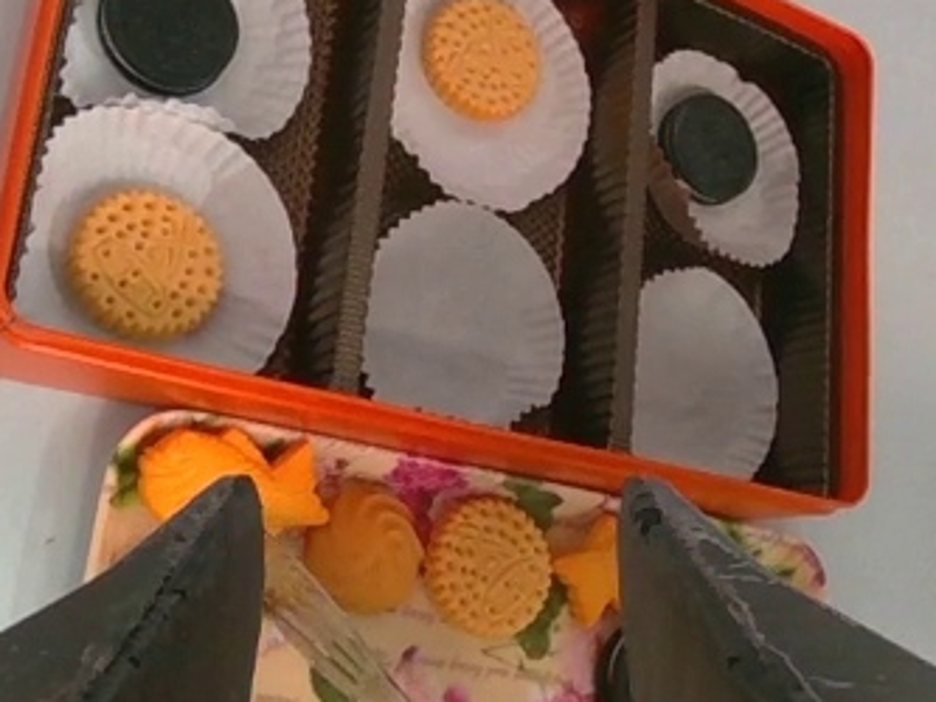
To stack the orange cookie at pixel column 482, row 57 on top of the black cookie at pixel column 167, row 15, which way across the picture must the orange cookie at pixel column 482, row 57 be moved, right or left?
left
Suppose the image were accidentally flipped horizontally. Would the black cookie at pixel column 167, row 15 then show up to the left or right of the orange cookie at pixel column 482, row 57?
right
